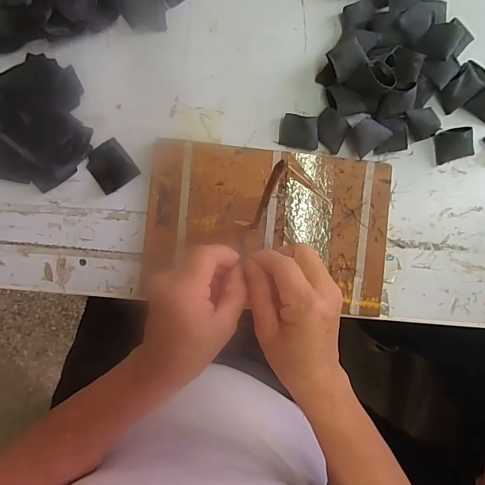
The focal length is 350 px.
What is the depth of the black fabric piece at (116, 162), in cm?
40.2
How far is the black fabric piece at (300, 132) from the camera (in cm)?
40.7
